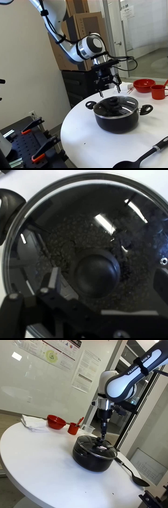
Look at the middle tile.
Identify whichever of point x=57, y=301 and point x=164, y=293 lies farther from the camera.
Answer: point x=164, y=293
Is point x=166, y=301 less than 0.27 m out from the lens?
Answer: yes
For point x=59, y=177 and point x=157, y=325, which is farther from the camera?
Answer: point x=59, y=177
I need to know if point x=35, y=300 is closer than 0.16 m to the camera.
Answer: yes
Does point x=10, y=302 sit beyond the 0.042 m mark from the camera?
Answer: yes
